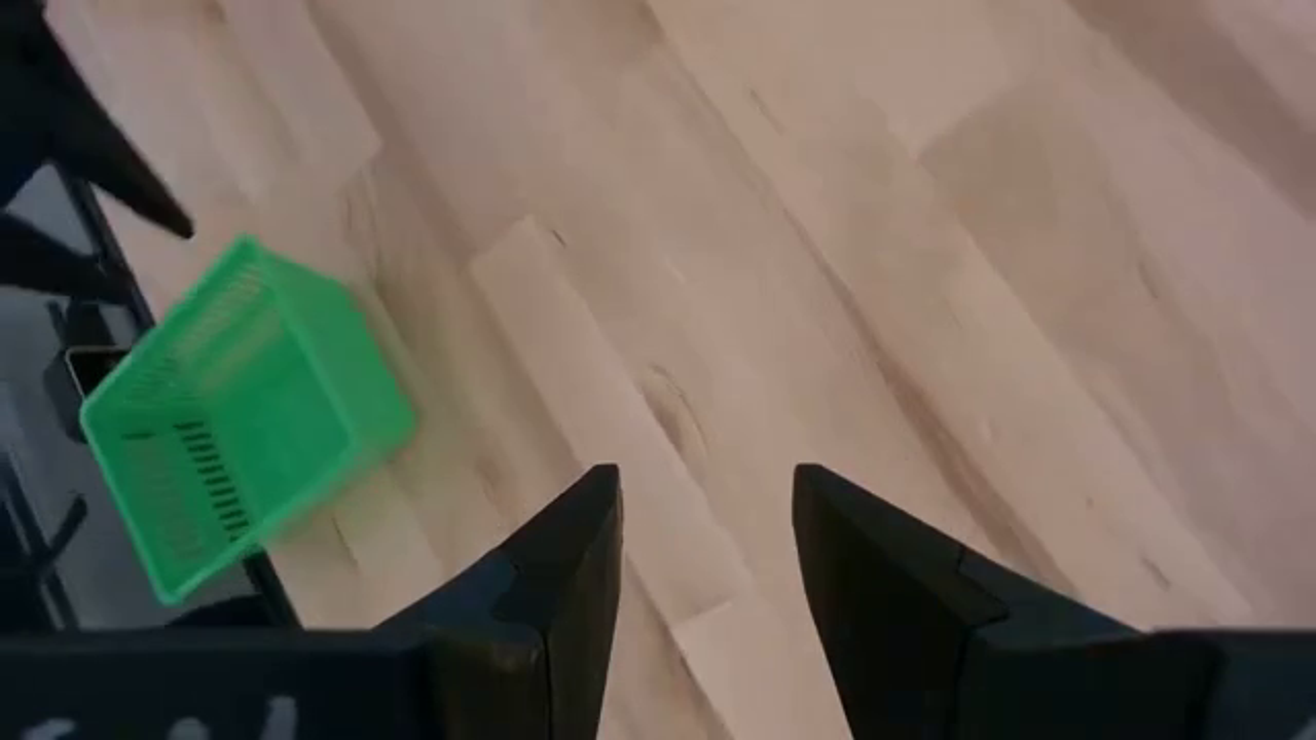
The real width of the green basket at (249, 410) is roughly 15.1 cm.
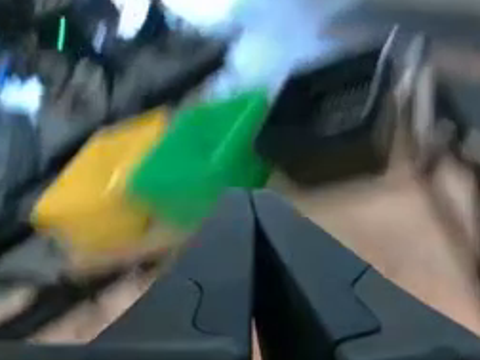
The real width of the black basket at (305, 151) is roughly 11.4 cm.
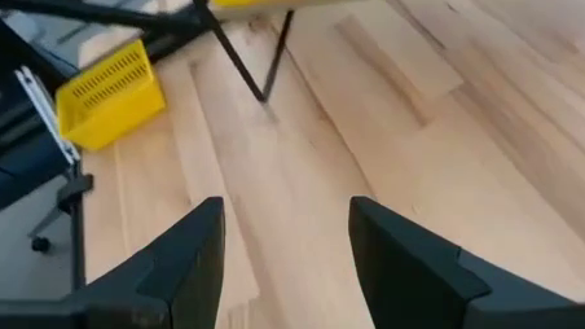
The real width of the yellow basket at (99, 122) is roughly 15.6 cm.
